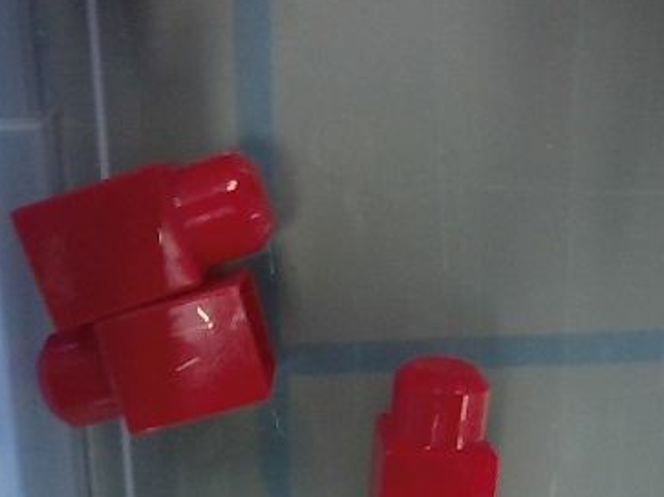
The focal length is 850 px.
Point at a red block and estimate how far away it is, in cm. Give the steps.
Location: (436, 463)
Edge pixels: (374, 465), (496, 478)
Span in the image = √((496 - 374)² + (478 - 465)²) = 123 px
True span ≈ 3.2 cm
Distance from the camera = focal length · true span / span in the image = 850 · 3.2 / 123 = 22.1 cm
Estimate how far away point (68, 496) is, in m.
0.250
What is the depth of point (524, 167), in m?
0.243
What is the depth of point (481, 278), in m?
0.250
